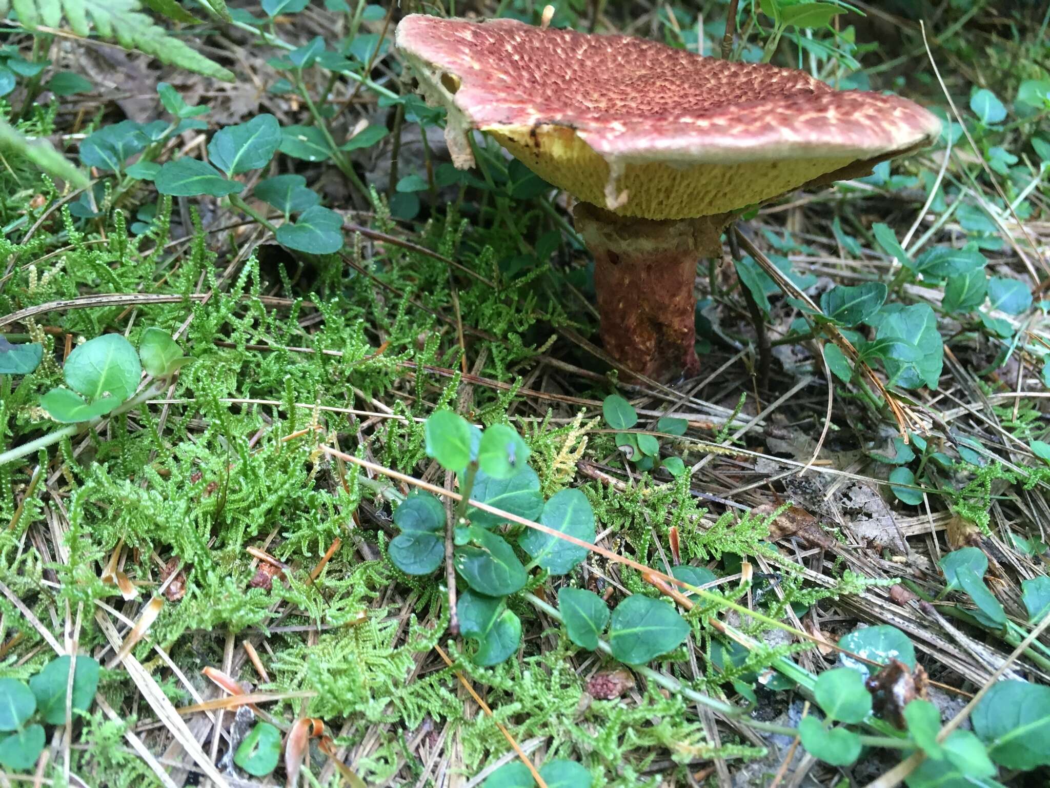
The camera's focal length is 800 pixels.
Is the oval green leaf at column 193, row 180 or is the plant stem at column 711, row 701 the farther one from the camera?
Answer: oval green leaf
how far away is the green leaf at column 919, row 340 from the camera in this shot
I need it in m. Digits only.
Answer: 0.141
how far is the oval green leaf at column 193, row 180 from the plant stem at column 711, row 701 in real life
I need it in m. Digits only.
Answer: 0.119
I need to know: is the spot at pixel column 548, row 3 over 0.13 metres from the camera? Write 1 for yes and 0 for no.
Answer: 1
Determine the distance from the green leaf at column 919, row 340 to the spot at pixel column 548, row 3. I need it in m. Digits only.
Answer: 0.129
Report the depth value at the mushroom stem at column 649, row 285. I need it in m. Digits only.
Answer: 0.150
